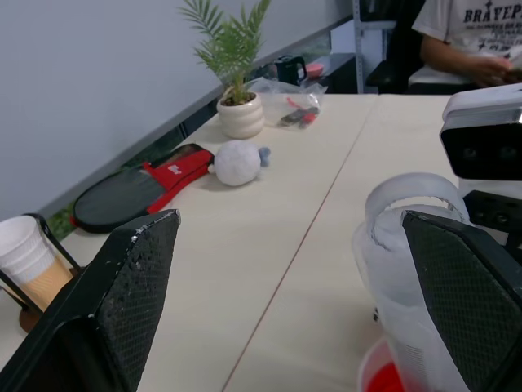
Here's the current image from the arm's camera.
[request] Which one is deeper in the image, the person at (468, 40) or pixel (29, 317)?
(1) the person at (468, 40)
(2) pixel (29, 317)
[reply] (1)
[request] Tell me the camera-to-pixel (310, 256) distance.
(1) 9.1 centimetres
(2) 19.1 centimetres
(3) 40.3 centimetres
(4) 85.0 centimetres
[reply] (3)
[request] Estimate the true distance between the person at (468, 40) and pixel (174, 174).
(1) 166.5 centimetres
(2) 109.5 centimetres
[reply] (2)
